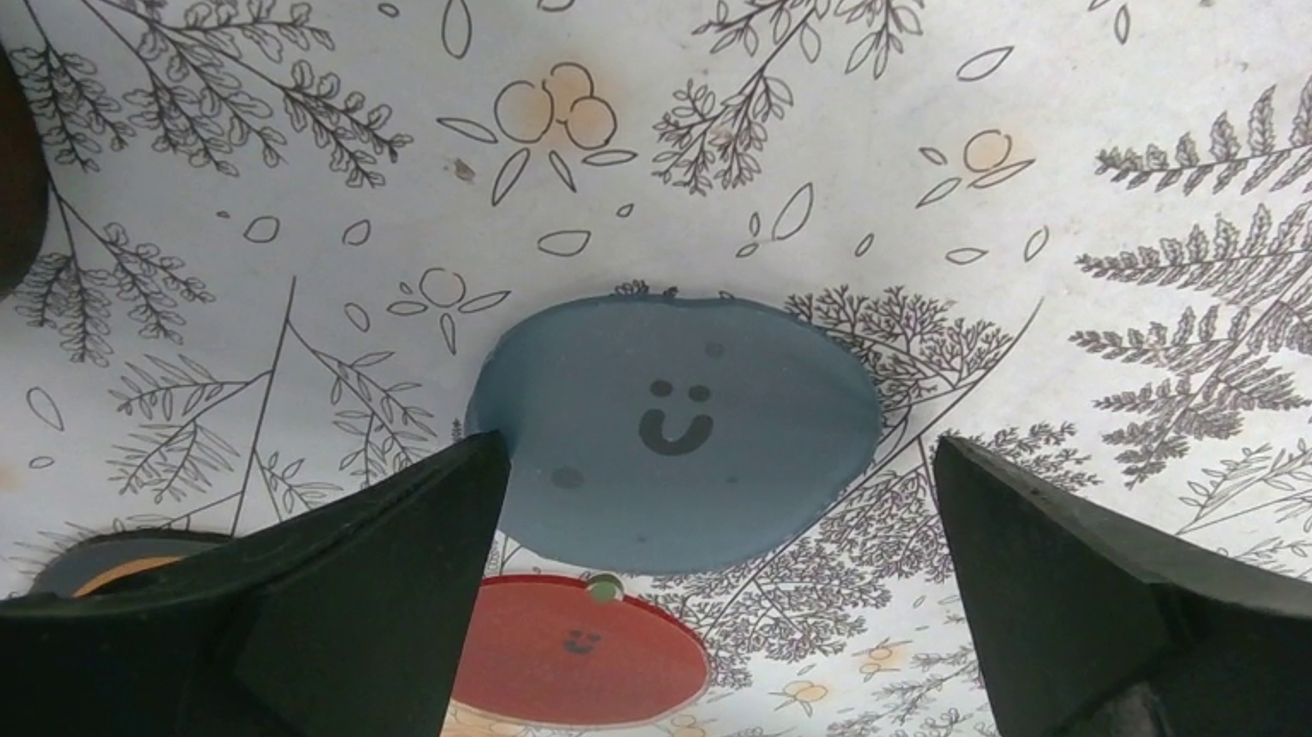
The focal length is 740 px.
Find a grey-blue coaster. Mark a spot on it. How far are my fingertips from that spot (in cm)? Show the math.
Where the fingertips would meet: pixel (717, 455), depth ≈ 14.9 cm
Grey-blue coaster: pixel (681, 412), depth ≈ 14.5 cm
Forward = object depth - fingertip depth = 14.5 - 14.9 = -0.4 cm
Right of the fingertips ≈ -0.7 cm
Down from the fingertips ≈ -0.9 cm
Distance = √(forward² + right² + down²) = √((-0.4)² + (-0.7)² + (-0.9)²) = 1.2 cm
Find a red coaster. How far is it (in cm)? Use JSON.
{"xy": [577, 662], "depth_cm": 21.1}
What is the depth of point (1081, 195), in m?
0.122
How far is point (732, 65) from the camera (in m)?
0.106
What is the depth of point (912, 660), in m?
0.223
